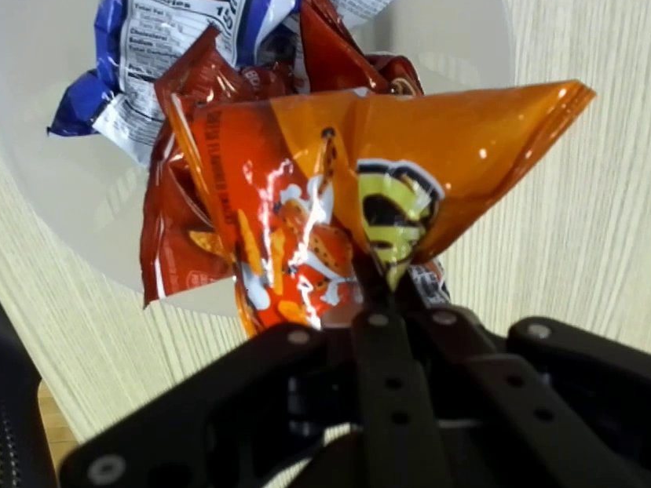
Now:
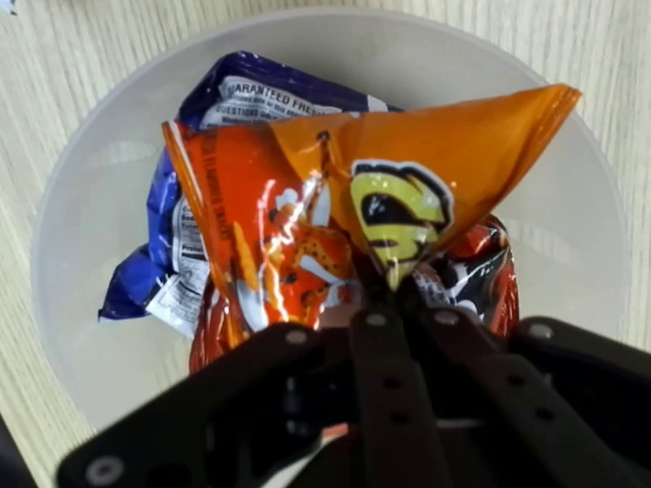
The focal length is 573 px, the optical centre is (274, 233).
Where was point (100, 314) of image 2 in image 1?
[48, 130]
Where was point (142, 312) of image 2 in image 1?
[89, 130]
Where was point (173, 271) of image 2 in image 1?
[120, 90]
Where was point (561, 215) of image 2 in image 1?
[472, 35]
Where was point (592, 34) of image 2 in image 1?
out of view
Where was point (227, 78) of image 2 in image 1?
out of view
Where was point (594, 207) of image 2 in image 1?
[496, 19]
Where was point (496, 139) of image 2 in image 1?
moved
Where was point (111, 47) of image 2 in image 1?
out of view
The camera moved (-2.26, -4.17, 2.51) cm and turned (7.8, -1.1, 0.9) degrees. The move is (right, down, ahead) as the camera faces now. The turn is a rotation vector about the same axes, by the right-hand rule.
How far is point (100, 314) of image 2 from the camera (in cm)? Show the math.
In image 1: (48, 130)
Lens distortion: small
With the camera's turn undone = (48, 130) rotated by (-7.8, 1.1, -0.9) degrees = (63, 213)
Parallax in y = 213 - 314 = -101 px
Pixels from centre = 213 - 233 = -20 px
Depth = (focal length * move down - pixels from centre * move ahead) / parallax = (573 * (-4.17) - (-20) * 2.51) / (-101) = (-2389.41 - (-50.2)) / (-101) = -2339.21 / (-101) = 23.2 cm
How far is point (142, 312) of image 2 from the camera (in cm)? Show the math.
In image 1: (89, 130)
Lens distortion: small
With the camera's turn undone = (89, 130) rotated by (-7.8, 1.1, -0.9) degrees = (103, 212)
Parallax in y = 212 - 312 = -100 px
Pixels from centre = 212 - 233 = -21 px
Depth = (focal length * move down - pixels from centre * move ahead) / parallax = (573 * (-4.17) - (-21) * 2.51) / (-100) = (-2389.41 - (-52.71)) / (-100) = -2336.7 / (-100) = 23.4 cm
